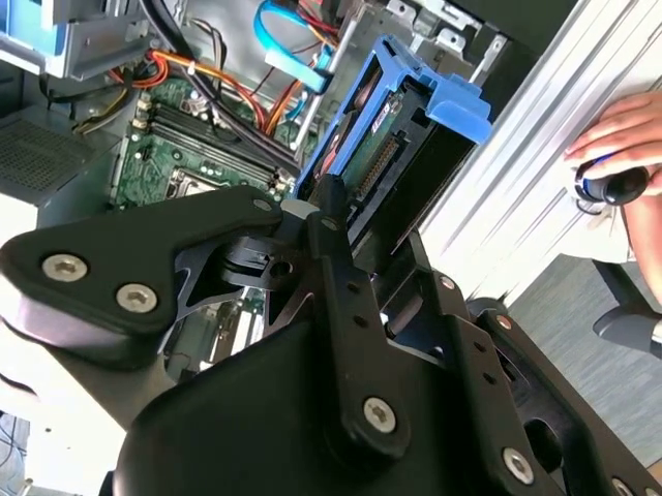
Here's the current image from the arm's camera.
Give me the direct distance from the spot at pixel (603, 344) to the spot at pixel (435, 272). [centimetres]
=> 208.2 cm.
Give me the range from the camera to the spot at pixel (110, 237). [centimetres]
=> 7.8 cm.
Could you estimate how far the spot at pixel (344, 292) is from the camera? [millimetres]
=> 90 mm.
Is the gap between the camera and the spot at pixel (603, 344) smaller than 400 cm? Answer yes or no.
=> Yes.
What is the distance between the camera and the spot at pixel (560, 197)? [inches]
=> 18.6 in.
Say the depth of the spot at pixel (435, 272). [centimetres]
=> 12.8 cm.
